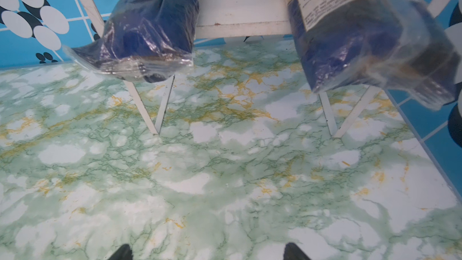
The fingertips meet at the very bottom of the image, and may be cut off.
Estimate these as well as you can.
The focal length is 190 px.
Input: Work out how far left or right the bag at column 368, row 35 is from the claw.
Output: Right 8.4 centimeters
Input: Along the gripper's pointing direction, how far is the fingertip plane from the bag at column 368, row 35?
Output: 4.9 centimeters
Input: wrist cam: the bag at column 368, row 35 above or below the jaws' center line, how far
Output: Up 9.0 centimeters
